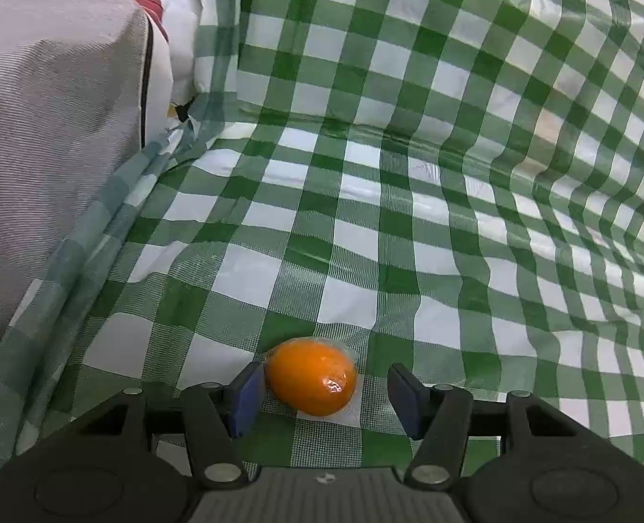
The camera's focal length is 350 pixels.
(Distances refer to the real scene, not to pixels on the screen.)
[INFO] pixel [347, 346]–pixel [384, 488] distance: 13.1 cm
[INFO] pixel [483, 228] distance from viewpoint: 28.4 cm
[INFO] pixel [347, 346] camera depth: 18.6 cm
